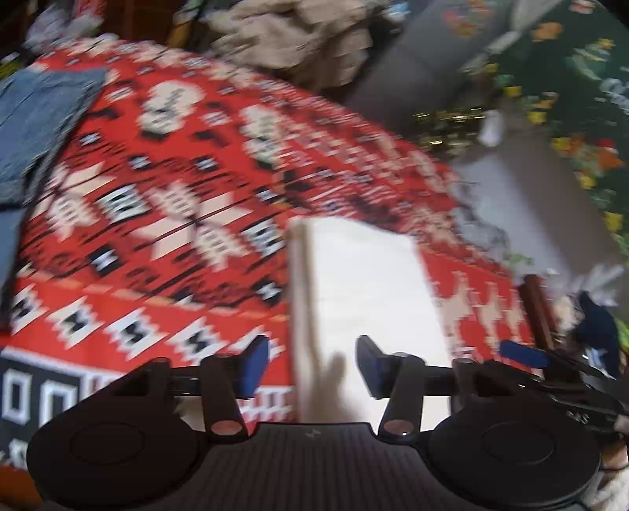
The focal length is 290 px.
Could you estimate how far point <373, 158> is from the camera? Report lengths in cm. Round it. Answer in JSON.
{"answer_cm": 45}

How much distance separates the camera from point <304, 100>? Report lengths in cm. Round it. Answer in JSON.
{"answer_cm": 45}

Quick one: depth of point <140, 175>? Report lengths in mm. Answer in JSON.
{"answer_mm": 212}

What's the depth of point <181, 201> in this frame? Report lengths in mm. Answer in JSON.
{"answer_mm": 225}

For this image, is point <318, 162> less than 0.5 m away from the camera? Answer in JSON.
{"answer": true}

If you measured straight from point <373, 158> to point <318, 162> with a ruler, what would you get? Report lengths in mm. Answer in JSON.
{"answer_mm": 136}

